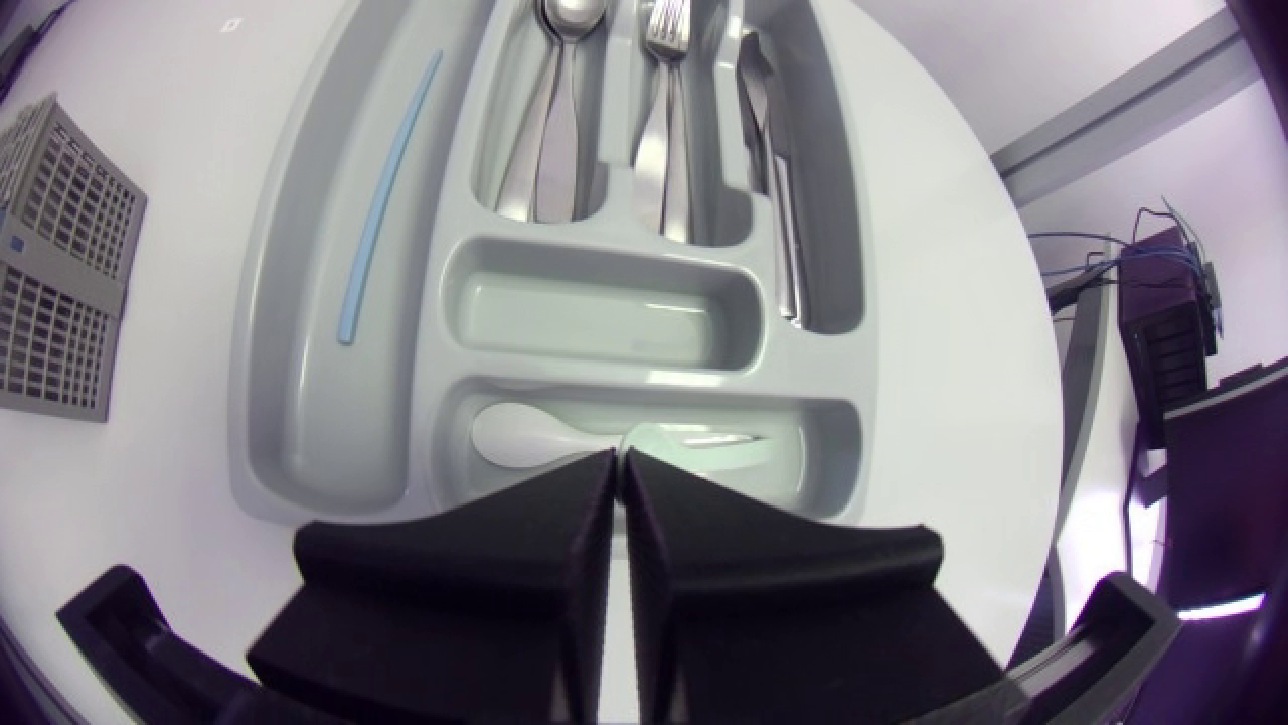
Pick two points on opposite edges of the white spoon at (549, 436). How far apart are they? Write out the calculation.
Real size ≈ 5.6 cm
Opposite edges: (469, 436), (600, 436)
Size in the image = 600 - 469 = 131 px
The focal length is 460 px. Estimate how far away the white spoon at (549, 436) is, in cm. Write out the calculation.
Depth = focal length × real size / size in the image = 460 × 5.6 / 131 = 19.7 cm
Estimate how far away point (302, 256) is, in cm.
16.7
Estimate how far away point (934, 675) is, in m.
0.02
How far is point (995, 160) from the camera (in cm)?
38.1
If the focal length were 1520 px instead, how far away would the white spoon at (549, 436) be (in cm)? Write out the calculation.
Depth = focal length × real size / size in the image = 1520 × 5.6 / 131 = 65.0 cm
